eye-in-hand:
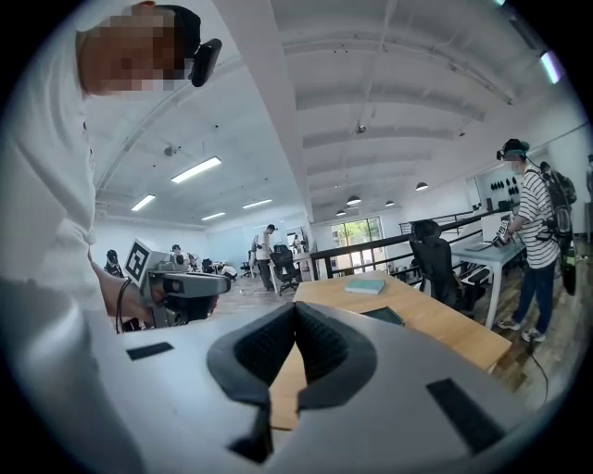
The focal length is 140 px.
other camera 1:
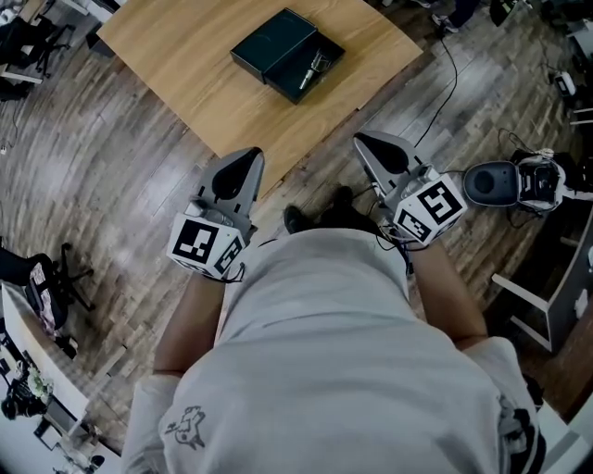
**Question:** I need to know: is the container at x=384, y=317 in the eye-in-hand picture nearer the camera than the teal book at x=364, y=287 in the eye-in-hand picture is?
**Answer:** Yes

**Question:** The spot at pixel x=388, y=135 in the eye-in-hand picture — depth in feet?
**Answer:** 10.1 feet

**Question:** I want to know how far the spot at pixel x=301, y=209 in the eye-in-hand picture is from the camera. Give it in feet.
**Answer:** 19.4 feet

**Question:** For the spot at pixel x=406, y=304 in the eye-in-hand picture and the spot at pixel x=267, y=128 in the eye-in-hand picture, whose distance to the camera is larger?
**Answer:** The spot at pixel x=267, y=128 in the eye-in-hand picture

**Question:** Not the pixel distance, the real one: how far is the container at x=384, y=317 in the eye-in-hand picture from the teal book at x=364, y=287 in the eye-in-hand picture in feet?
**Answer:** 1.4 feet

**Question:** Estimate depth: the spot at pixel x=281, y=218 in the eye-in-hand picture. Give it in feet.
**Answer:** 19.1 feet

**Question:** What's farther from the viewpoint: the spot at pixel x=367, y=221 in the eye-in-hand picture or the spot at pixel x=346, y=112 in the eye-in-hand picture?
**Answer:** The spot at pixel x=367, y=221 in the eye-in-hand picture

